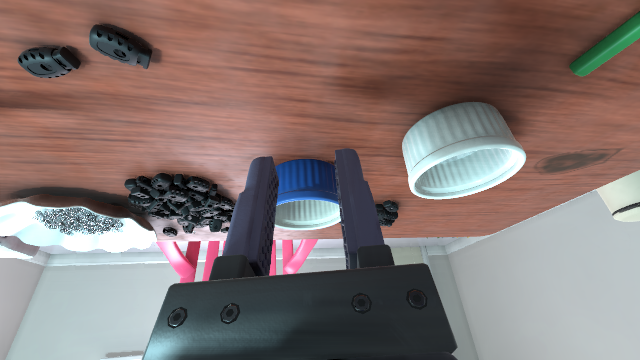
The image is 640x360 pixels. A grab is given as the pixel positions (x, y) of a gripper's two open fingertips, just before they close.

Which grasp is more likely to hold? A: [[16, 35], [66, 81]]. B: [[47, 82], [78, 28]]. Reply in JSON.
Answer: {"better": "A", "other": "slips"}

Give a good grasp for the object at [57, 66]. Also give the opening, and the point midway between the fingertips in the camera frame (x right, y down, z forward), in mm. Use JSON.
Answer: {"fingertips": [[19, 27], [81, 84]], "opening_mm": 38, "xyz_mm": [-157, -71, 156]}

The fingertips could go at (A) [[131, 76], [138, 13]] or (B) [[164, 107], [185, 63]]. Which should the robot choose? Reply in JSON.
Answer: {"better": "A", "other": "misses"}

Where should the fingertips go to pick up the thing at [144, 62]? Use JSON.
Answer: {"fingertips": [[123, 67], [126, 14]]}

